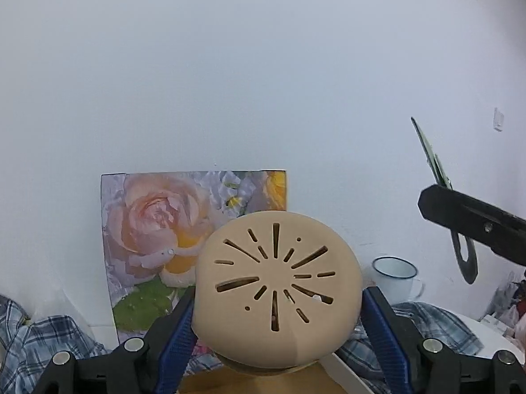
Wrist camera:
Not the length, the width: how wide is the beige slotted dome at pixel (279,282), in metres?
Around 0.067m, I'd say.
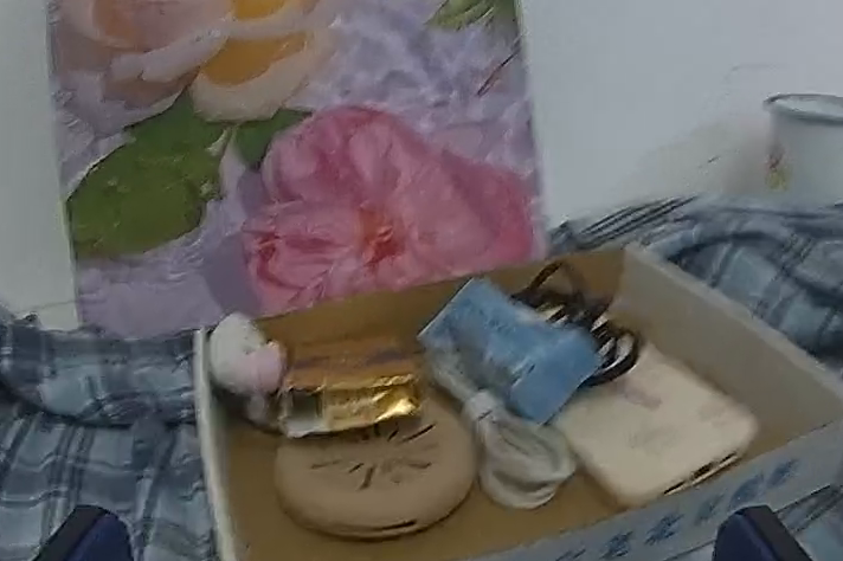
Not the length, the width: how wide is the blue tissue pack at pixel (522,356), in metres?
Around 0.038m, I'd say.
